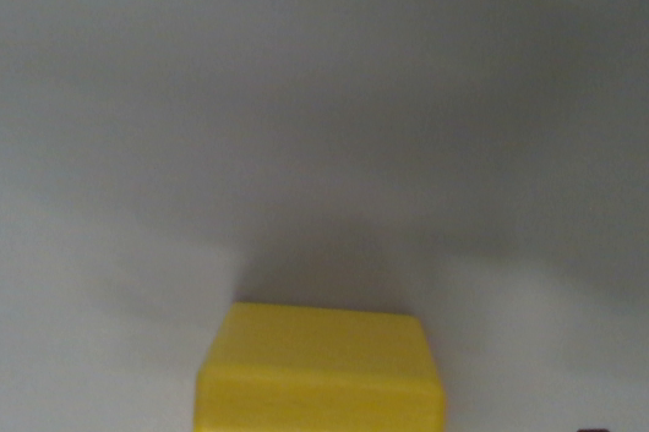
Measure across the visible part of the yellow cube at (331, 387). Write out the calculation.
True size ≈ 4.2 cm
Edge pixels: (196, 387), (440, 387)
Apparent size = 440 − 196 = 244 px
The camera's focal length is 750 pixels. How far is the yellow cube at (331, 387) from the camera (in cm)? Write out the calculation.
Distance = focal length × true size ÷ apparent size = 750 × 4.2 ÷ 244 = 12.9 cm
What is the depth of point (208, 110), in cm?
16.4
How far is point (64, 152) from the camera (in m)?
0.166
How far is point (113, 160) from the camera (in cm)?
16.6
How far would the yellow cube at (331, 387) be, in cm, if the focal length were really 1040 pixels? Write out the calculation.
Distance = focal length × true size ÷ apparent size = 1040 × 4.2 ÷ 244 = 17.9 cm
